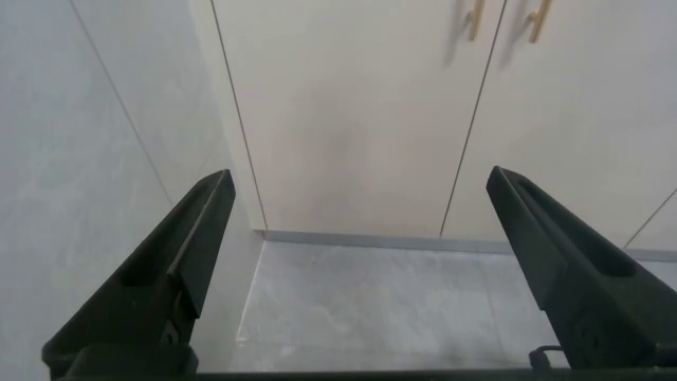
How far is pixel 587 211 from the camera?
26.47 inches

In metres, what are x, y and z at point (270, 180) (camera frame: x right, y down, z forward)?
(-0.127, -0.030, 0.668)

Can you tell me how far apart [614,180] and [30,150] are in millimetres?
819

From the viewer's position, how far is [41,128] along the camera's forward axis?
26.4cm

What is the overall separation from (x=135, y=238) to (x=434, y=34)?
0.454 meters

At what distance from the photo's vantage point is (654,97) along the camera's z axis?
0.504m

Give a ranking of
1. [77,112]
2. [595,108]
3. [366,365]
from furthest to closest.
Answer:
[366,365]
[595,108]
[77,112]

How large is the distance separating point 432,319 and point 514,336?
0.171 metres

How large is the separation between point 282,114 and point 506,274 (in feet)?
2.089

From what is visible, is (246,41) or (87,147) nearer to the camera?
(87,147)

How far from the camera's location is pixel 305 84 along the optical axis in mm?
529

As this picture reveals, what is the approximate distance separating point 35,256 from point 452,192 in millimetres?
607

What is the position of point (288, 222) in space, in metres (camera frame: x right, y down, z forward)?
(-0.102, 0.058, 0.746)

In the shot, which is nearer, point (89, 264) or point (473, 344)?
point (89, 264)

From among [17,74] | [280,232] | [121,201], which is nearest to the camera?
[17,74]

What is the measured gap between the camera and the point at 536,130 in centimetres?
55.5

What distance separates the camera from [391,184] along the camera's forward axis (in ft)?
2.151

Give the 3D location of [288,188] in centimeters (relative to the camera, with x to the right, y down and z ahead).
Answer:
(-9.3, -1.4, 68.0)

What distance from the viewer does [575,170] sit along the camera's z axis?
605 millimetres

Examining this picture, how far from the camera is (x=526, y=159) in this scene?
1.954ft

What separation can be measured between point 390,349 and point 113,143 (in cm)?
60.5

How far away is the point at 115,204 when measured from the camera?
353 millimetres
